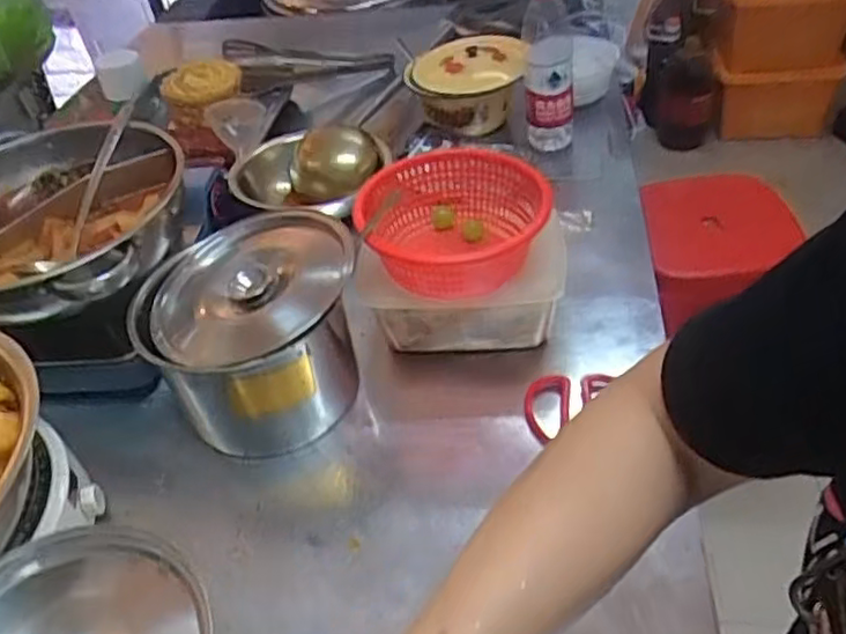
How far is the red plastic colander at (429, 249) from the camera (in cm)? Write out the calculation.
Edge pixels: (351, 213), (552, 213)
Real size ≈ 19.8 cm
Size in pixels = 552 - 351 = 201 px
Focal length ≈ 740 px
Distance = focal length × real size / size in pixels = 740 × 19.8 / 201 = 72.9 cm
